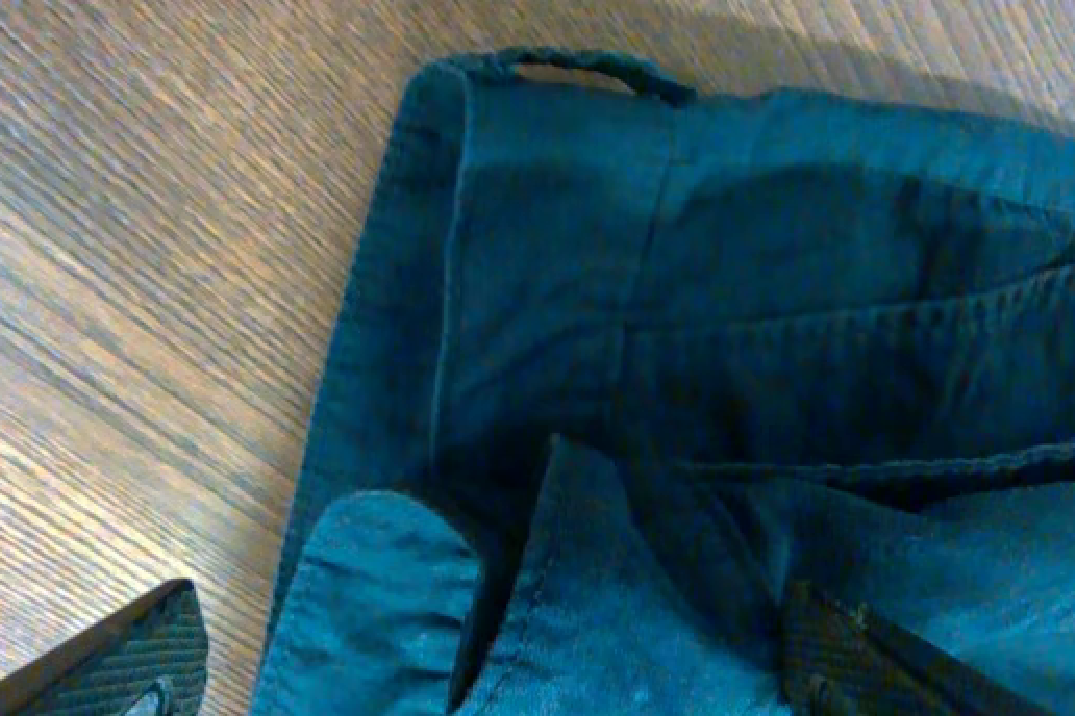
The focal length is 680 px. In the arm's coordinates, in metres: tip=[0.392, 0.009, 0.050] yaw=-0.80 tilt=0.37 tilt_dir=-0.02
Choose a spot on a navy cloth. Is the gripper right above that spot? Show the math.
Navy cloth: at (746, 354)
Where the gripper would land: (426, 485)
Error right in the image ≈ 0.079 m
Error up in the image ≈ 0.025 m
Image right, in the arm's axes = (cos(yaw), sin(yaw)) = (cos(-0.80), sin(-0.80)) = (0.697, -0.717)
Image up, in the arm's axes = (-sin(yaw), cos(yaw)) = (0.717, 0.697)
Move = error right * image right + error up * image up = 0.079 * (0.697, -0.717) + 0.025 * (0.717, 0.697) = (0.073, -0.039) m
Target = tip + move = (0.392, 0.009) + (0.073, -0.039) = (0.465, -0.030) m
Distance to move = sqrt(0.073^2 + (-0.039)^2) = 0.083 m
Lined up (within 0.02 m)? 0.083 >= 0.02, so no
